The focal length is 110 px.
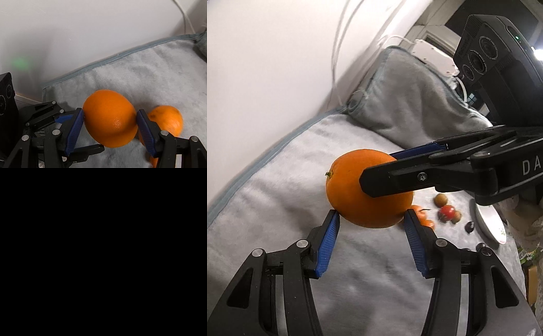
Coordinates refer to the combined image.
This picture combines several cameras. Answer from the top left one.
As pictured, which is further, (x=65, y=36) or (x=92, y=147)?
(x=65, y=36)

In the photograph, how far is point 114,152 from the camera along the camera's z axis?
0.560 ft

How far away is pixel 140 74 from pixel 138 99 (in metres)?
0.051

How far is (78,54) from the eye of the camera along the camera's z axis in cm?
22.1

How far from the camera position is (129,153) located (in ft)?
0.536

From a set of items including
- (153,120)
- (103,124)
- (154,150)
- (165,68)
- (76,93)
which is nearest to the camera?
(154,150)

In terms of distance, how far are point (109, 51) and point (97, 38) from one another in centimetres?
4.9

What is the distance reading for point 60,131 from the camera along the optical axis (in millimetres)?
76

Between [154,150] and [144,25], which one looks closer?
[154,150]

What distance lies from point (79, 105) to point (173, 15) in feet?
0.885

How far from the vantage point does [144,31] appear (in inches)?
7.73

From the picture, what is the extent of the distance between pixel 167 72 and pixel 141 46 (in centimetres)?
8.2

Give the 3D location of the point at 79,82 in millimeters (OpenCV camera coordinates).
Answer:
(-52, -4, 237)

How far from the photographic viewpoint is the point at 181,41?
0.629 ft

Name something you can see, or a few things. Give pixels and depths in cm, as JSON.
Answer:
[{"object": "grey fleece blanket", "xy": [171, 80], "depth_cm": 18.4}, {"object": "large round orange", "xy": [110, 117], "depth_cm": 10.5}]

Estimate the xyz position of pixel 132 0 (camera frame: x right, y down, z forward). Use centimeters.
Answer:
(4.2, -12.8, 12.9)

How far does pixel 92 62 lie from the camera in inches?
10.09

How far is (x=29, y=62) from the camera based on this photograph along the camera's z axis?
197 millimetres
